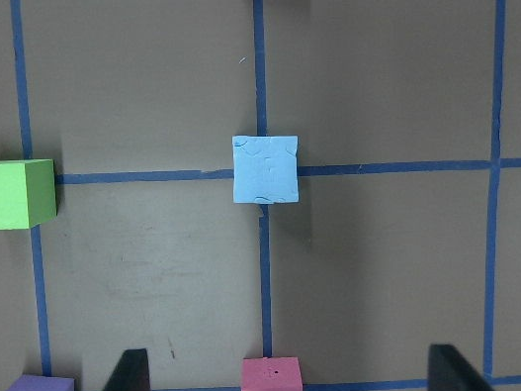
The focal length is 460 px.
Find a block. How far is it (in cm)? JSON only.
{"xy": [6, 194], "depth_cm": 40.6}
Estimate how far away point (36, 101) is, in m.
0.460
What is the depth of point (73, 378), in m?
0.489
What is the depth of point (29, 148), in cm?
46.5
